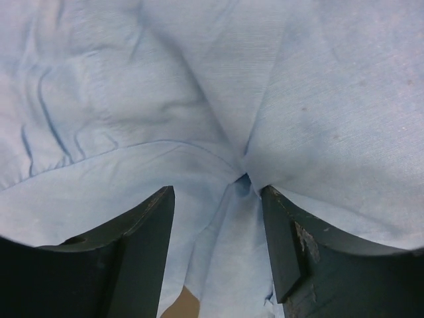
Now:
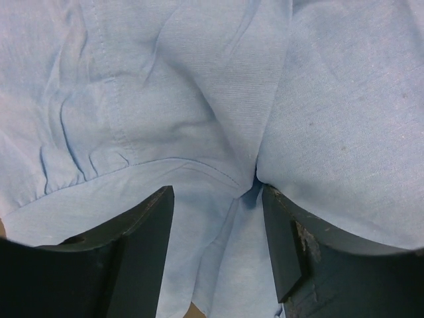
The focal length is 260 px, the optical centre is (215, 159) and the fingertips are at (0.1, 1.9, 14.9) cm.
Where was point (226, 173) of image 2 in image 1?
[221, 156]
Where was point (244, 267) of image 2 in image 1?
[236, 255]
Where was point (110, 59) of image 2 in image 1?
[91, 29]
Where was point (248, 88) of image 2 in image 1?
[241, 66]
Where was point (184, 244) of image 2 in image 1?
[177, 231]
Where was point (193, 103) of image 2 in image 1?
[182, 81]
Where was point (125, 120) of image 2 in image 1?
[110, 98]
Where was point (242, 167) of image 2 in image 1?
[235, 151]
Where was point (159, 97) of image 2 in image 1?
[147, 74]
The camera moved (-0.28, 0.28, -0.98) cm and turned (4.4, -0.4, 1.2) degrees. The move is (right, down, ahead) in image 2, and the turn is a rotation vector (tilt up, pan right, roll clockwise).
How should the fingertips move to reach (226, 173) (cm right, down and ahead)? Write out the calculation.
Match in image 1: (221, 156)
Lens distortion: small
With the camera's turn undone = (221, 156) rotated by (-4.4, 0.4, -1.2) degrees = (223, 176)
Disparity in x = 223 - 226 = -3 px, too small to triangulate
Depth ≈ 17.5 cm
Right of the camera = (x - centre x) * depth / focal length = (226 - 215) * 17.5 / 260 = 0.7 cm
Down from the camera = (y - centre y) * depth / focal length = (173 - 159) * 17.5 / 260 = 0.9 cm
From the fingertips = (right, down, depth) - fingertips = (0.7, 0.9, 17.5) - (0.1, 1.9, 14.9) = (0.6, -1.0, 2.6) cm
Between the fingers? no
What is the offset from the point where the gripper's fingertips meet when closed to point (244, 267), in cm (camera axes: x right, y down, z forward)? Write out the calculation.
Match in image 1: (236, 255)
Lens distortion: small, but there's too little parallax to triangulate reliably
Depth ≈ 19.1 cm
Right of the camera = (x - centre x) * depth / focal length = (244 - 215) * 19.1 / 260 = 2.1 cm
Down from the camera = (y - centre y) * depth / focal length = (267 - 159) * 19.1 / 260 = 7.9 cm
From the fingertips = (right, down, depth) - fingertips = (2.1, 7.9, 19.1) - (0.1, 1.9, 14.9) = (2.0, 6.0, 4.2) cm
Between the fingers? no
